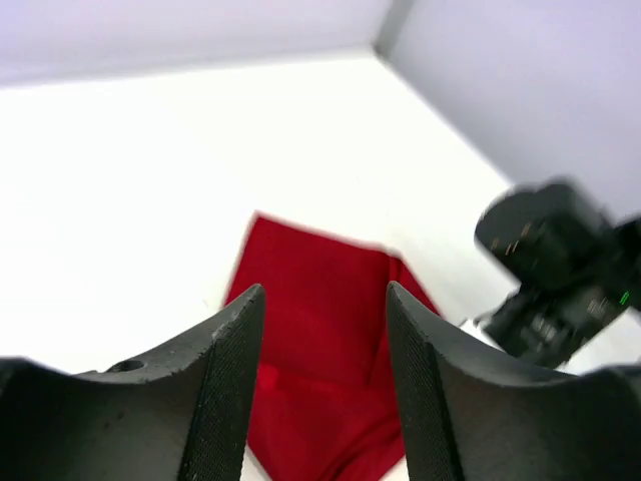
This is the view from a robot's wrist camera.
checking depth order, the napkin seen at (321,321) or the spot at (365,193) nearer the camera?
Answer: napkin seen at (321,321)
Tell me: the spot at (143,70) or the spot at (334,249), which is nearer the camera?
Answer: spot at (334,249)
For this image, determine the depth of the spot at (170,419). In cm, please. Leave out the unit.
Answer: 5.8
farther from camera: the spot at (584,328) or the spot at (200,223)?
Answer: spot at (200,223)
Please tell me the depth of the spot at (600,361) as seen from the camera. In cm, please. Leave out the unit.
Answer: 50.1
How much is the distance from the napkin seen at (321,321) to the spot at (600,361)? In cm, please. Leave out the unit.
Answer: 37.9
